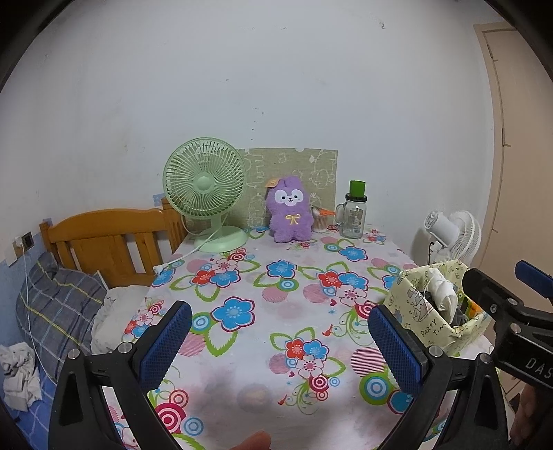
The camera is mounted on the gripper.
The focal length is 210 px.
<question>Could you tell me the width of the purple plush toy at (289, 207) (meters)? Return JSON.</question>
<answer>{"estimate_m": 0.127}</answer>
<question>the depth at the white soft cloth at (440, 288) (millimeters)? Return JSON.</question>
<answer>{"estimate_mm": 239}</answer>
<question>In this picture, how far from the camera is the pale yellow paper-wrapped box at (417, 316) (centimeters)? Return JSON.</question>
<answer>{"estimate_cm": 25.4}</answer>
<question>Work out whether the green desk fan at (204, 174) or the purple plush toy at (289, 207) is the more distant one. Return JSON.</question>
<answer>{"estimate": "purple plush toy"}</answer>
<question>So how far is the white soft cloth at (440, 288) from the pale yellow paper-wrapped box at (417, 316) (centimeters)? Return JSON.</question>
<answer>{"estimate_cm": 5.5}</answer>
